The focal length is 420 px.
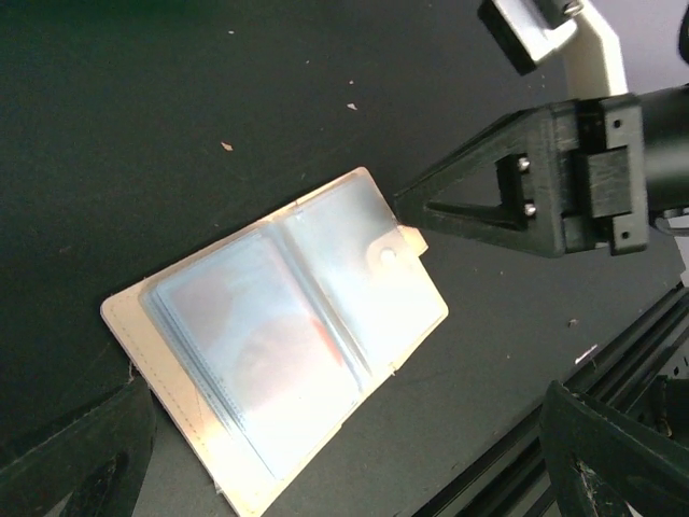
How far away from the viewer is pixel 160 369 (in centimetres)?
16.2

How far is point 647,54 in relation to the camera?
0.59m

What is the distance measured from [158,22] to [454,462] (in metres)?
0.28

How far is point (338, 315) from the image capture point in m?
0.21

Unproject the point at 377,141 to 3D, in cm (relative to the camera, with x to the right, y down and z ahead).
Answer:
(2.0, -7.6, 26.6)

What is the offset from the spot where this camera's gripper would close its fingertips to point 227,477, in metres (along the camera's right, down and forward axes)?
(-0.047, 0.052, 0.070)

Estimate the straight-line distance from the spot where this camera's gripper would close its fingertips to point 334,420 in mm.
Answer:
110

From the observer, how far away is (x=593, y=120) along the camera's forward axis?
0.17 m

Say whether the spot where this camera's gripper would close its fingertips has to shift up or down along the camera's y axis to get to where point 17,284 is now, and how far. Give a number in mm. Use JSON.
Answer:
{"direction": "up", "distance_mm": 25}

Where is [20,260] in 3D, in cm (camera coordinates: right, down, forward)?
(-11.5, -0.1, 14.7)

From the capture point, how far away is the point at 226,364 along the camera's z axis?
174mm

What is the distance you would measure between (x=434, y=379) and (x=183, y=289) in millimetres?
151

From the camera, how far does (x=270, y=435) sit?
178 millimetres

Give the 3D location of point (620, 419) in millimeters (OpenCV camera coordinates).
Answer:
(49, 28, 75)

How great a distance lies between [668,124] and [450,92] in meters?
0.17

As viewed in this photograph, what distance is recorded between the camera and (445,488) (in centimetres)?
23.3

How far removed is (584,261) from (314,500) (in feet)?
1.08

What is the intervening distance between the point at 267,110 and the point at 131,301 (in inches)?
4.75

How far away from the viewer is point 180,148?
0.625 ft

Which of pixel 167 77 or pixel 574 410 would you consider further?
pixel 167 77

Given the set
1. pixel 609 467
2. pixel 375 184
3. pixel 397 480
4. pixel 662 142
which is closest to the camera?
pixel 609 467

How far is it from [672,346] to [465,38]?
0.39m

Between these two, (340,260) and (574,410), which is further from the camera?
(340,260)

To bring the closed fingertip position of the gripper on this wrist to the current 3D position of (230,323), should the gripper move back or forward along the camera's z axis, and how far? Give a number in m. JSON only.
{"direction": "forward", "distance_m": 0.084}

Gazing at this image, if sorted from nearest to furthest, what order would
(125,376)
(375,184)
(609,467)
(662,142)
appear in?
(609,467) → (125,376) → (662,142) → (375,184)

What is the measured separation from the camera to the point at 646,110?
18.4 centimetres
